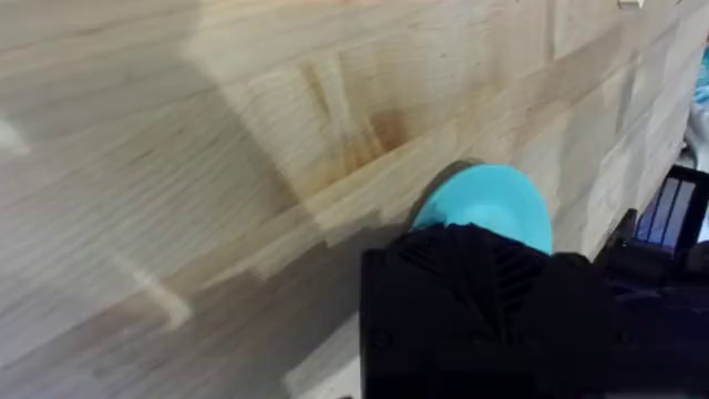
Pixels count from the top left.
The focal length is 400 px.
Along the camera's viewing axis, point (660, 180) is 77 centimeters out.
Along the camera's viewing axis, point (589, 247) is 49 centimeters out.
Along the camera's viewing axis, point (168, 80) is 11 centimeters out.
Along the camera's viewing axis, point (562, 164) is 34 centimeters out.
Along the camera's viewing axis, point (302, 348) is 17 centimeters out.
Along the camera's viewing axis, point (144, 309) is 12 centimeters out.
